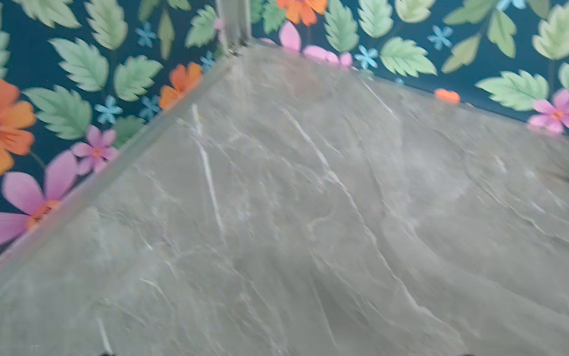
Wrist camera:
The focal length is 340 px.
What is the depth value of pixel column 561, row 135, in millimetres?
Pixel column 561, row 135 is at a depth of 437 millimetres.
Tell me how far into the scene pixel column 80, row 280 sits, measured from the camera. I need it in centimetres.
Pixel column 80, row 280 appears at a camera distance of 29.9 centimetres.
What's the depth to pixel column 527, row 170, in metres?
The depth of pixel column 527, row 170 is 0.382 metres.
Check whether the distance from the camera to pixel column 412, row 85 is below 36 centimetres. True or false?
false
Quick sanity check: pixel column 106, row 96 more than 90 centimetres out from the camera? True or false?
false
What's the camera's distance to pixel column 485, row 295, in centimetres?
The camera is separated from pixel column 485, row 295 by 29.2 centimetres.
